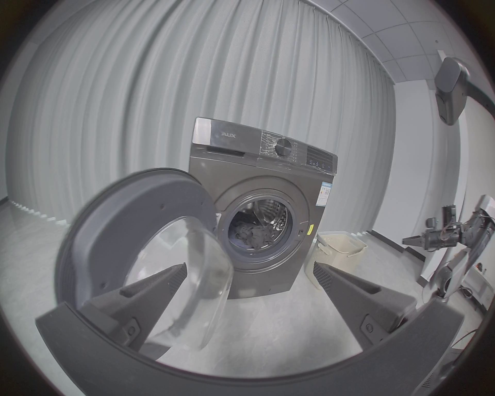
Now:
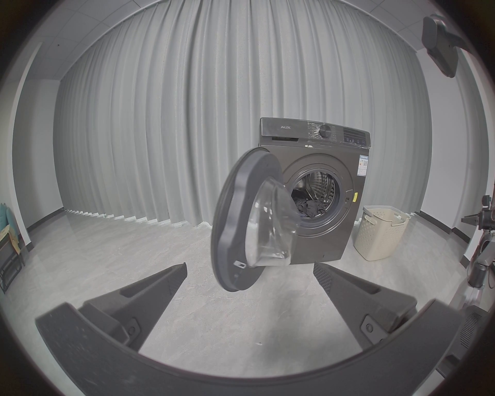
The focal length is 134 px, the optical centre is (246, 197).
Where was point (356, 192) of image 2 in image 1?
[311, 225]
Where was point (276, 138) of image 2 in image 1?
[213, 149]
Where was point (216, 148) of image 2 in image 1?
[156, 150]
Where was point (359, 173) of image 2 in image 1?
[318, 203]
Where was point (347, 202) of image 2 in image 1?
[300, 234]
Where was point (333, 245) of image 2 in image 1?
[280, 279]
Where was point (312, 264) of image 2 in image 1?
[257, 298]
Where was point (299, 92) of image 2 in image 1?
[264, 98]
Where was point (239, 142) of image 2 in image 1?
[183, 148]
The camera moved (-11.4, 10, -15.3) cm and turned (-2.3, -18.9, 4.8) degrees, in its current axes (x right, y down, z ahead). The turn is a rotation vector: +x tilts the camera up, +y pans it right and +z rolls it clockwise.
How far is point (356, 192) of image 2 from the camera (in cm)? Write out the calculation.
Match in image 1: (311, 225)
Lens distortion: too large to triangulate
Depth by eye ≈ 61.6 cm
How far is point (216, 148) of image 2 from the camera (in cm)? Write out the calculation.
Match in image 1: (156, 150)
Lens distortion: too large to triangulate
Depth by eye ≈ 111.2 cm
